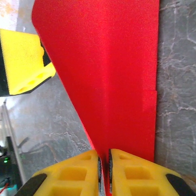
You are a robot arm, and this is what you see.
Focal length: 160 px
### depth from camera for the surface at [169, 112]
7.7 centimeters.

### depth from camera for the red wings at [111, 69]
9.9 centimeters.

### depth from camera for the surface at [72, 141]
15.4 centimeters.

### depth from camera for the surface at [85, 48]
10.8 centimeters.

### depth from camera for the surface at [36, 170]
24.1 centimeters.

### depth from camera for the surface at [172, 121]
7.5 centimeters.

